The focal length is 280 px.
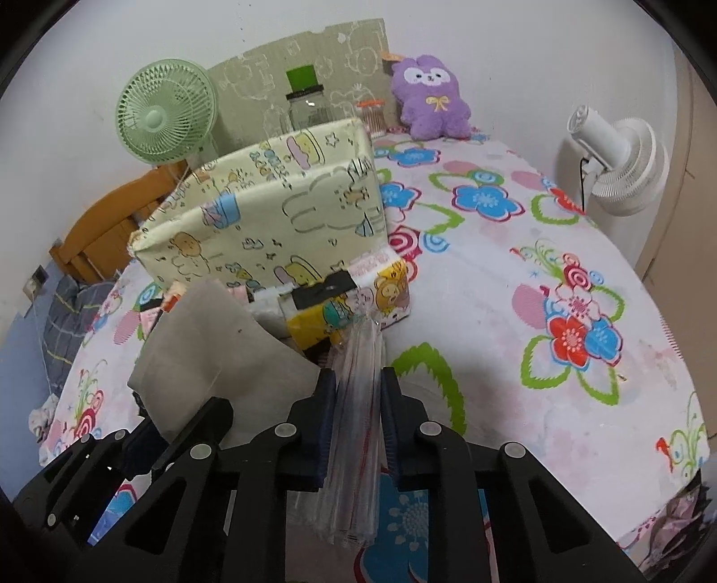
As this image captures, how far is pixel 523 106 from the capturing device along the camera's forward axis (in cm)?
45.2

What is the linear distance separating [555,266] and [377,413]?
0.624ft

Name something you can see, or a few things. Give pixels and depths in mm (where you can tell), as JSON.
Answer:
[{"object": "purple plush bunny", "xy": [429, 98], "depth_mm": 382}, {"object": "floral tablecloth", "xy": [515, 287], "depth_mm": 180}, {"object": "white fan", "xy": [618, 157]}, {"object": "yellow cartoon tissue pack", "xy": [350, 300], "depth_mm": 145}]

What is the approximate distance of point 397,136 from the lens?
475mm

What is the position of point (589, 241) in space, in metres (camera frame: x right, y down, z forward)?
(0.229, -0.065, 0.194)

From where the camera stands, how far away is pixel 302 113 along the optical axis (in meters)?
0.399

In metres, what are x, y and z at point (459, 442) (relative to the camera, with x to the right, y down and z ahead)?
(0.030, 0.039, 0.070)

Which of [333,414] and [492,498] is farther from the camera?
[333,414]

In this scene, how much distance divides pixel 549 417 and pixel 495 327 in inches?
2.73

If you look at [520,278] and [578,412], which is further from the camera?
[520,278]

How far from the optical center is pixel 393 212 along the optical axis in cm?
27.4

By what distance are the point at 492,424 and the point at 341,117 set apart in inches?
25.30

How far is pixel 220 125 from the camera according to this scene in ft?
1.662

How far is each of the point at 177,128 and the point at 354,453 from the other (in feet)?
1.726

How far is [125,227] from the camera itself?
652 mm

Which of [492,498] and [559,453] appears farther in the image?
[559,453]

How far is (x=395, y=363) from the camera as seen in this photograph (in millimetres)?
164

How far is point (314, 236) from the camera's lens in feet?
0.565
